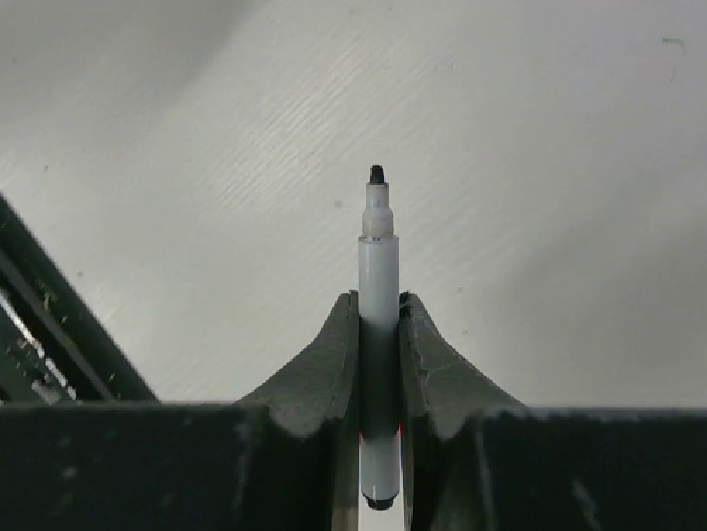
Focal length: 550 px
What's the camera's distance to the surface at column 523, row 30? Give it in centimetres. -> The range from the camera to the surface at column 523, row 30 is 22.4 centimetres.
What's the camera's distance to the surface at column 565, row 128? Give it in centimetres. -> The range from the camera to the surface at column 565, row 128 is 22.7 centimetres.
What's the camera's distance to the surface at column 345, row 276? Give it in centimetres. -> The range from the camera to the surface at column 345, row 276 is 26.8 centimetres.
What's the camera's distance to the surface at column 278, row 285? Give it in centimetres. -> The range from the camera to the surface at column 278, row 285 is 27.9 centimetres.
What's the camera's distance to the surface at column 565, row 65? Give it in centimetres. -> The range from the camera to the surface at column 565, row 65 is 22.2 centimetres.
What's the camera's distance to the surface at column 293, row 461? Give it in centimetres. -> The range from the camera to the surface at column 293, row 461 is 4.8 centimetres.
